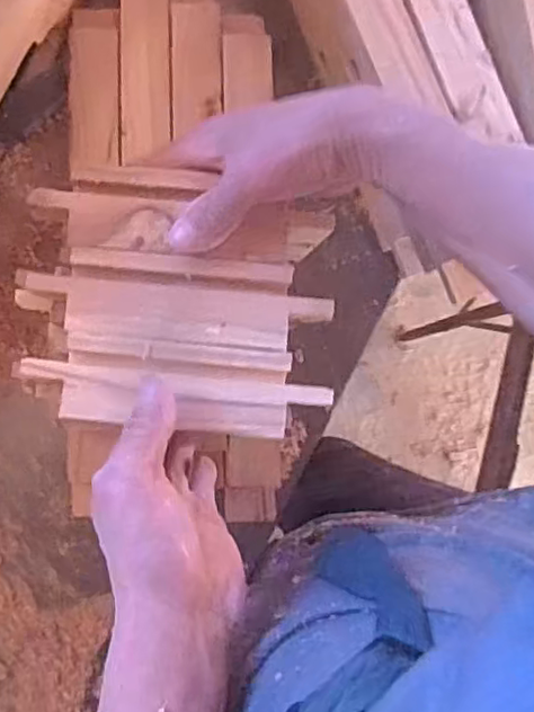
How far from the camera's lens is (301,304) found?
1.375ft

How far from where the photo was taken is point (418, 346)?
1471 millimetres

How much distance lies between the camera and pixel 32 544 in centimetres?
53.3

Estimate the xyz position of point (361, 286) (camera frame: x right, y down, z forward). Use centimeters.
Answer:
(7.2, -5.8, 60.5)

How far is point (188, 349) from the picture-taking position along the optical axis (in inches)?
15.91

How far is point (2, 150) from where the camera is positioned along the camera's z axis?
1.784 ft

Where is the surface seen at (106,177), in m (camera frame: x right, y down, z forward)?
(-0.099, -0.107, 0.406)

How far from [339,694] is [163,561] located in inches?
3.76

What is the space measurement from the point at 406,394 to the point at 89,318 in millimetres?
1129

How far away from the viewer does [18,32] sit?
463 mm

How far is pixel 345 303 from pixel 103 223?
263mm

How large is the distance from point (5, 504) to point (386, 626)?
322 mm

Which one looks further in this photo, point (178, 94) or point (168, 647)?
point (178, 94)

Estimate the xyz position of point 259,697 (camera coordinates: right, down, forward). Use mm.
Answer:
(-7, 167, 347)

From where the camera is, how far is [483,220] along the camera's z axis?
0.36m

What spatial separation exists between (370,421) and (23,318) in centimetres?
98.4

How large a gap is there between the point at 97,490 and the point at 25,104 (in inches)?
14.37

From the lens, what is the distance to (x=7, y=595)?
52.4 centimetres

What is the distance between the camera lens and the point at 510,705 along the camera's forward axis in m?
0.26
